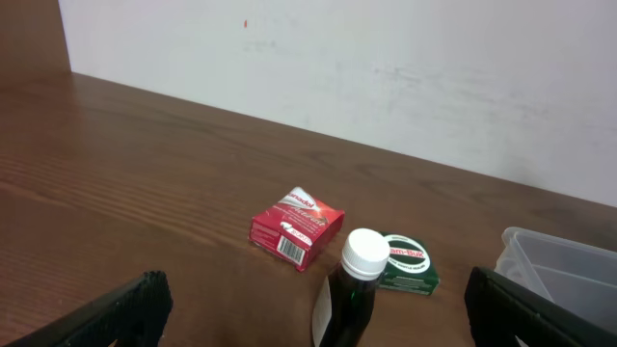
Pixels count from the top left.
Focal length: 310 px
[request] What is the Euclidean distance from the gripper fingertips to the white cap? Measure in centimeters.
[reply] 11.6 centimeters.
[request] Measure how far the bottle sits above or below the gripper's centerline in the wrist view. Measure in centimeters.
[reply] Down: 10.4 centimeters.
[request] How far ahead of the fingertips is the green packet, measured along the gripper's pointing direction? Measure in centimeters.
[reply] 16.6 centimeters.
